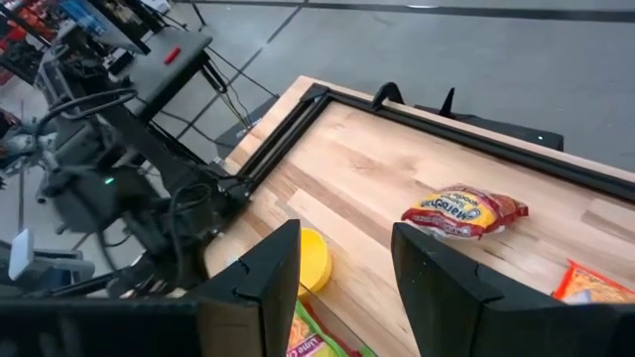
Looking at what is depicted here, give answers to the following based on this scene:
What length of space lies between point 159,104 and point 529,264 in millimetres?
1065

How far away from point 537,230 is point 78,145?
607mm

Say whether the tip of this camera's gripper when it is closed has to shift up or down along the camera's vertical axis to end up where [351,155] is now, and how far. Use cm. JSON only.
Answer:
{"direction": "up", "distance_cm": 7.1}

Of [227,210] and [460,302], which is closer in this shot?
[460,302]

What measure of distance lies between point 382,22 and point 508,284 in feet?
8.790

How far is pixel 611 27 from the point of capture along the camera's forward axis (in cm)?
151.8

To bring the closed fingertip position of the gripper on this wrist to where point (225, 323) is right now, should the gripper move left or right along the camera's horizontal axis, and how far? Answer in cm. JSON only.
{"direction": "left", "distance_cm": 2.3}

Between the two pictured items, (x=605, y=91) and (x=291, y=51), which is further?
(x=291, y=51)

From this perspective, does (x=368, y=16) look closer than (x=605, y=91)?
No

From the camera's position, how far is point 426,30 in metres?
2.136

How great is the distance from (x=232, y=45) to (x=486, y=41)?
2.566 metres

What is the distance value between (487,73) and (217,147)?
6.098 feet

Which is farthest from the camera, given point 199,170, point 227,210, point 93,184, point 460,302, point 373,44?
point 373,44

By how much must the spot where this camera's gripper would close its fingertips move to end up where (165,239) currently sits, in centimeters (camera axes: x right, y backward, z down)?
(-20.9, -30.8, 5.9)

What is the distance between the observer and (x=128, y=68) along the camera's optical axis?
1263 millimetres

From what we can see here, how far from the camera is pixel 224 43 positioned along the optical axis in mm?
3581

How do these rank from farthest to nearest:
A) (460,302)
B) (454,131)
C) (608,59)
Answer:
(608,59) → (454,131) → (460,302)

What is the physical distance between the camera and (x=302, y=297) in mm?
557

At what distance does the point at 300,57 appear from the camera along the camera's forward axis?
2672 millimetres

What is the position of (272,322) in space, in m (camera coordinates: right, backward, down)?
(-0.010, -0.067, 0.030)

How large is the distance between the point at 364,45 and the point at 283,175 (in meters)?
1.934

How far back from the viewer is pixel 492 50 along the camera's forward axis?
1777mm

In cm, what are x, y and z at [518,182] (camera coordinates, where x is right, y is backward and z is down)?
(30.6, -48.9, 0.4)

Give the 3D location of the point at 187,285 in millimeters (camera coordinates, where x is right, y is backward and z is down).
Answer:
(-176, -431, 141)

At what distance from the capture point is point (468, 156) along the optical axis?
55.2cm

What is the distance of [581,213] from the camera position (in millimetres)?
430

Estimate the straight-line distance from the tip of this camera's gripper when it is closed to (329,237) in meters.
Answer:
0.496
